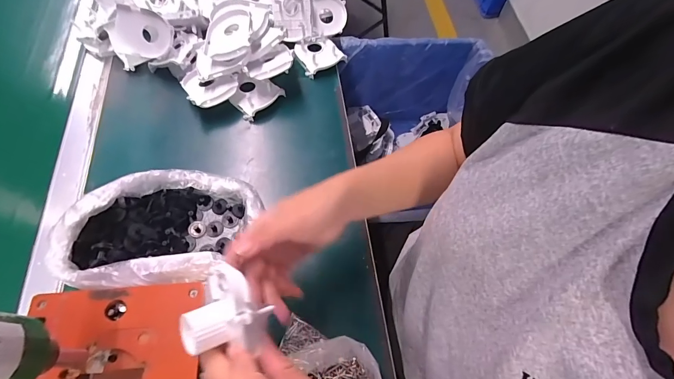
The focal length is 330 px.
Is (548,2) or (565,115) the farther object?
(548,2)

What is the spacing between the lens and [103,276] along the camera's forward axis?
322mm

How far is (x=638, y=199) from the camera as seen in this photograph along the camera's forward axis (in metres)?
0.187

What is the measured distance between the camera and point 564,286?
213 mm

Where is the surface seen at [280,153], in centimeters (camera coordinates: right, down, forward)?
(-7.9, -5.0, 46.1)

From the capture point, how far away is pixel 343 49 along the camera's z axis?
78.8 cm

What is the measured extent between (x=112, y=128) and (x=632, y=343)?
57.9 centimetres

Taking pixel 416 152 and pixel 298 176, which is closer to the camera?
pixel 416 152

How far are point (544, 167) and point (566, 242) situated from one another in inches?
2.02

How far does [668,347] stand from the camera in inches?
7.05

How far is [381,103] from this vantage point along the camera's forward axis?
0.945 m

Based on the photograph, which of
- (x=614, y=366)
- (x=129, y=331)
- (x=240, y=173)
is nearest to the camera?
(x=614, y=366)

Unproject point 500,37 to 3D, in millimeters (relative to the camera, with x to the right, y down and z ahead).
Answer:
(769, -717, 1561)

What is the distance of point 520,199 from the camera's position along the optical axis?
24.2 centimetres

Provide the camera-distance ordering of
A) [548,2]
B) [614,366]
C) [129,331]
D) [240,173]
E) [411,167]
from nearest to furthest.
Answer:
[614,366]
[129,331]
[411,167]
[240,173]
[548,2]

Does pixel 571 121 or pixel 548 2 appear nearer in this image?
pixel 571 121

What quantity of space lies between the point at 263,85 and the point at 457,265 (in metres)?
0.365

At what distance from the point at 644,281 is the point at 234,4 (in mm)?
561

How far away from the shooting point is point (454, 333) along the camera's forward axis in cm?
29.9

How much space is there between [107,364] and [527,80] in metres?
0.444

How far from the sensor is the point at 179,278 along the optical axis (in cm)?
32.6

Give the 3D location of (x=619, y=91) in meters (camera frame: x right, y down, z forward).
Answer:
(0.166, -0.058, 0.195)

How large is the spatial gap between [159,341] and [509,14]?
1753mm
